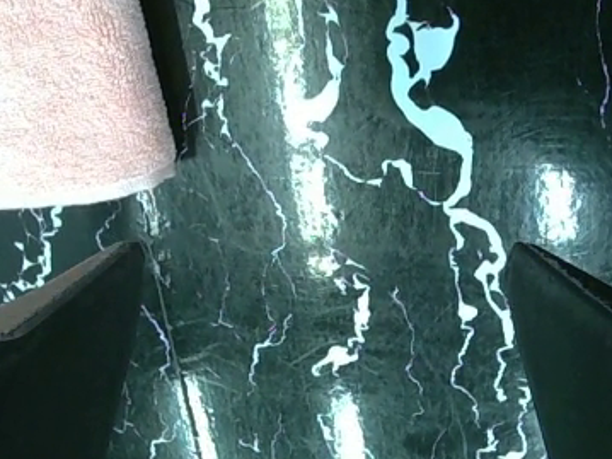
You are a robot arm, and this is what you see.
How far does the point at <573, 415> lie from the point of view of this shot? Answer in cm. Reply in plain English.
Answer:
About 11.2 centimetres.
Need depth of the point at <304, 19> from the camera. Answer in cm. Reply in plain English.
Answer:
The camera is 21.6 centimetres from the point at <304, 19>.
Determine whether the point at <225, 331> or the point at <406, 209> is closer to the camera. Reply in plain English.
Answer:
The point at <406, 209> is the nearer one.
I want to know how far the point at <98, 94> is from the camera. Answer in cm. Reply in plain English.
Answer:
Roughly 22.3 centimetres from the viewpoint.
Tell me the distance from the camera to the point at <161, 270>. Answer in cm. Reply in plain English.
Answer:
28.2 centimetres.
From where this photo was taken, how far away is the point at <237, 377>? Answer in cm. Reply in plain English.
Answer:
That's 29.4 centimetres.
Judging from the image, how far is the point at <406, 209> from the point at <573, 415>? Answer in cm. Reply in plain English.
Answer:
12.9 centimetres
